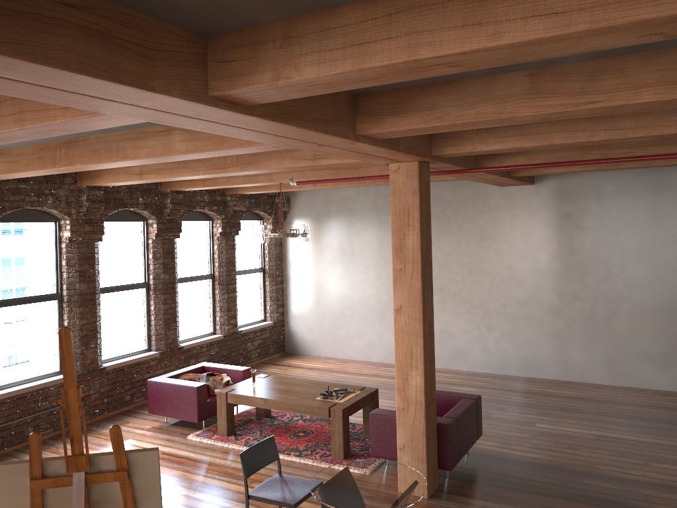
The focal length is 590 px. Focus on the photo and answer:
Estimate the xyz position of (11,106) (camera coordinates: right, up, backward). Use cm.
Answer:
(-192, 70, -343)

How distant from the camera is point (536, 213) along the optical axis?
9331 millimetres

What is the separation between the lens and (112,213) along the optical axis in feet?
27.4

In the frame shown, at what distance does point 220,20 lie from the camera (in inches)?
97.2

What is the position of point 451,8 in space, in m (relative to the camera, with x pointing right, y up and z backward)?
(0.41, 0.79, -2.12)

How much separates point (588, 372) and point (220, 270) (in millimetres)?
6191

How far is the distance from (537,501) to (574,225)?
490 centimetres

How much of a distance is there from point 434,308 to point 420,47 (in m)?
8.38

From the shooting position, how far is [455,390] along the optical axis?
28.8ft

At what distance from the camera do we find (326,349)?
444 inches

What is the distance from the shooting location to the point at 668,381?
27.8 ft

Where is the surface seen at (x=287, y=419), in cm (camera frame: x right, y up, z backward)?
(-66, -250, -763)

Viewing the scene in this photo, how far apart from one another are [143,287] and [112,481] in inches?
261

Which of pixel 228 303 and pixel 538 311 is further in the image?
pixel 228 303

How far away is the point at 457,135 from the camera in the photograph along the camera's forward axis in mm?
5135

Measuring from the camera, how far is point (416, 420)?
17.6 feet

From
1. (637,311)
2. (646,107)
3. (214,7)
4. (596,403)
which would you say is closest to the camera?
(214,7)

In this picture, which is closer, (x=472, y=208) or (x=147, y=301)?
(x=147, y=301)

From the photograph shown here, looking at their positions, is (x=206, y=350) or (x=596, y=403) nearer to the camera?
(x=596, y=403)

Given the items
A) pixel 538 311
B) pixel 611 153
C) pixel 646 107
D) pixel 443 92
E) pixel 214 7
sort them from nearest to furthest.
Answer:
pixel 214 7 → pixel 646 107 → pixel 443 92 → pixel 611 153 → pixel 538 311

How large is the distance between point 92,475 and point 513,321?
806 centimetres

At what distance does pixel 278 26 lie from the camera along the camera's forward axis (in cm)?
250

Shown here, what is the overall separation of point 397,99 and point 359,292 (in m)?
7.37
